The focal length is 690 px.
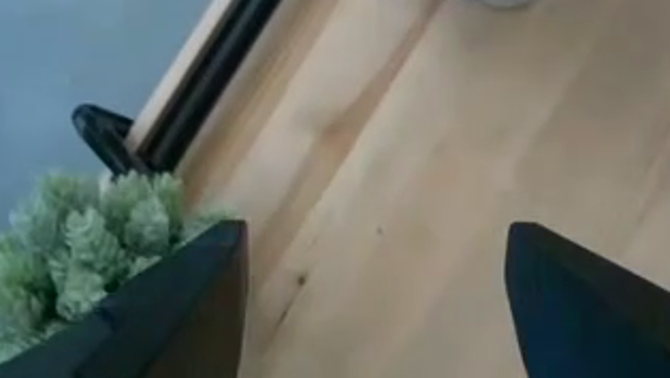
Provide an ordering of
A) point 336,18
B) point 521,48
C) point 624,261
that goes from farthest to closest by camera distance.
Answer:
point 336,18 → point 521,48 → point 624,261

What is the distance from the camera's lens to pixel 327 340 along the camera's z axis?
39.9cm

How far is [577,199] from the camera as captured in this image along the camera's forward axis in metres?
0.368

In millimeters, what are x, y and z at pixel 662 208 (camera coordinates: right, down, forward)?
(167, 9, 355)

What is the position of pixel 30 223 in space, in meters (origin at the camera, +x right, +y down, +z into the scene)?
(-0.141, 0.015, 0.319)

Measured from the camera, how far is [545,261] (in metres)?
0.094

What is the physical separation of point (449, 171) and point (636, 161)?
0.098 m

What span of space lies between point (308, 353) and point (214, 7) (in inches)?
9.03

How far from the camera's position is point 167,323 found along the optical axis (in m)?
0.071

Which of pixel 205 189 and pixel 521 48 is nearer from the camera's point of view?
pixel 521 48

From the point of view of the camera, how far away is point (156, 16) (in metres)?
1.469

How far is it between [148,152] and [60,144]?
1.182 metres

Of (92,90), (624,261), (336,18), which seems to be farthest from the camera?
(92,90)

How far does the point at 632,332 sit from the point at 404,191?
323 mm

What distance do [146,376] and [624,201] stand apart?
1.123 feet

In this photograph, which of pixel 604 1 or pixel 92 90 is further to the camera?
pixel 92 90

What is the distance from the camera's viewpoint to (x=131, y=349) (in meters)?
0.066

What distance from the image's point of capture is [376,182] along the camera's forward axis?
40.3 centimetres

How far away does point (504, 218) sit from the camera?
37.8 centimetres

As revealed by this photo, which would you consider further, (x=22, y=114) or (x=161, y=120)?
(x=22, y=114)

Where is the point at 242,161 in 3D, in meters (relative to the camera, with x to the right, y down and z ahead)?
(-0.058, -0.018, 0.431)

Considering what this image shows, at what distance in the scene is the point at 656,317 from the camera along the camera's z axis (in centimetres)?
7.7

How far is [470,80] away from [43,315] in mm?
255
